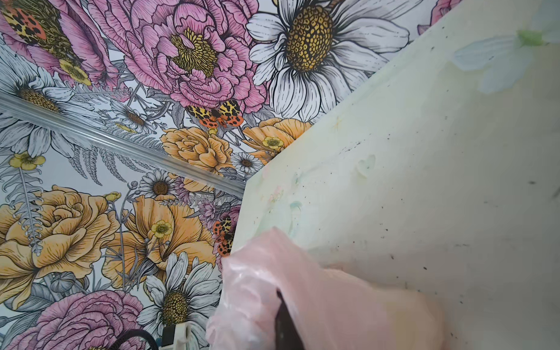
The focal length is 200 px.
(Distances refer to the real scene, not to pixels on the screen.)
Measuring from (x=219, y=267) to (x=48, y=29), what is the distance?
747mm

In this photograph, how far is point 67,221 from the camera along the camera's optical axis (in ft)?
1.932

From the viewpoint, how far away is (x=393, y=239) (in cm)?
24.4

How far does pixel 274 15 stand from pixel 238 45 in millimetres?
84

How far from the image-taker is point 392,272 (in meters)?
0.232

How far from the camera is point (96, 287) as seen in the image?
57.5 centimetres

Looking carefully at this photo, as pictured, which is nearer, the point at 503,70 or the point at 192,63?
the point at 503,70

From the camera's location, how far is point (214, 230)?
805 mm

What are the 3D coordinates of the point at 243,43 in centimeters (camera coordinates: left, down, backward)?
(6.8, -22.2, -38.0)

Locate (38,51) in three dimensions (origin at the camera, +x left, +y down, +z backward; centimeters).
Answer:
(54.8, -26.4, -46.0)

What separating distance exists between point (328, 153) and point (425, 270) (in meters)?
0.254

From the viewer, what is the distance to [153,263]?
66.7 cm

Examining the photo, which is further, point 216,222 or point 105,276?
point 216,222

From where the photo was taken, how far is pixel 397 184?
26.5 cm

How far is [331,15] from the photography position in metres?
0.326

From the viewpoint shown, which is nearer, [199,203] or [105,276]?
[105,276]

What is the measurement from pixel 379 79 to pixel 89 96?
2.398ft
